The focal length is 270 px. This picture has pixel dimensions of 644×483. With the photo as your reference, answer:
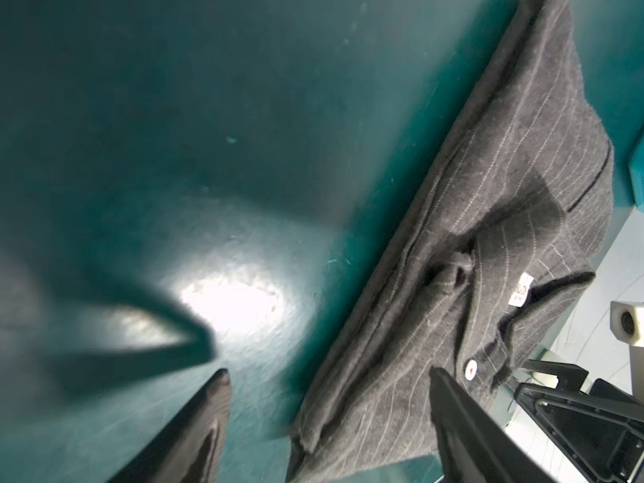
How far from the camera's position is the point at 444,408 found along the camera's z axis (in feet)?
0.263

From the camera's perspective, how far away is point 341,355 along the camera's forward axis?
122 millimetres

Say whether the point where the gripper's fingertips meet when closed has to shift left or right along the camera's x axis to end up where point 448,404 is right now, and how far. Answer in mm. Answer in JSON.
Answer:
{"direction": "right", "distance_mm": 35}

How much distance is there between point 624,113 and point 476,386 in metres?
0.287

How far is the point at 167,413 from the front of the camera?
100 mm

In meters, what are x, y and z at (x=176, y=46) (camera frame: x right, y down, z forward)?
(-0.033, -0.041, 0.061)

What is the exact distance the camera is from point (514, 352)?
0.640 ft

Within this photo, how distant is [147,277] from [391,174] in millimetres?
93

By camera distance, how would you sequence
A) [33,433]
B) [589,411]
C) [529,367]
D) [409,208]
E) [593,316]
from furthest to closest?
1. [593,316]
2. [529,367]
3. [589,411]
4. [409,208]
5. [33,433]

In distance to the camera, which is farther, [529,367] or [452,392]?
[529,367]

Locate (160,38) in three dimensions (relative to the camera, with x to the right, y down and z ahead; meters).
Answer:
(-0.035, -0.042, 0.059)

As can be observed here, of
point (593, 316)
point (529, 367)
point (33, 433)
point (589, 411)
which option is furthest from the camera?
point (593, 316)

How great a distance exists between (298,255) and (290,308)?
23mm

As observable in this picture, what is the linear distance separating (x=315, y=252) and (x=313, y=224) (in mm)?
12

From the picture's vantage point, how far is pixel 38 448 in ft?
0.265

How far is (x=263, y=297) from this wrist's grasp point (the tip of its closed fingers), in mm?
39

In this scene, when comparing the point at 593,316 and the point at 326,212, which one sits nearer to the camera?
the point at 326,212

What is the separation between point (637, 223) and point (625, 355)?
0.750 feet

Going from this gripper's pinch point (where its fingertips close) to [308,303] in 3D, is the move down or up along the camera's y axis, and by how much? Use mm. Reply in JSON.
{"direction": "up", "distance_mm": 24}

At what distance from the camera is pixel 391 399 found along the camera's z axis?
0.135m

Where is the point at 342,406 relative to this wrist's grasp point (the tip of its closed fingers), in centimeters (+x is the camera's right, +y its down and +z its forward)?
(0.7, 1.9, 2.6)

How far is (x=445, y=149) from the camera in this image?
11.4cm

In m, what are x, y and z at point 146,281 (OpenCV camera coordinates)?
(-0.049, 0.011, 0.078)

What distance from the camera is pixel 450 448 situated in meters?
0.077

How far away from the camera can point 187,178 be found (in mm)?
73

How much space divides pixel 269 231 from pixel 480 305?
4.35 inches

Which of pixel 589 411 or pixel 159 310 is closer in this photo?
pixel 159 310
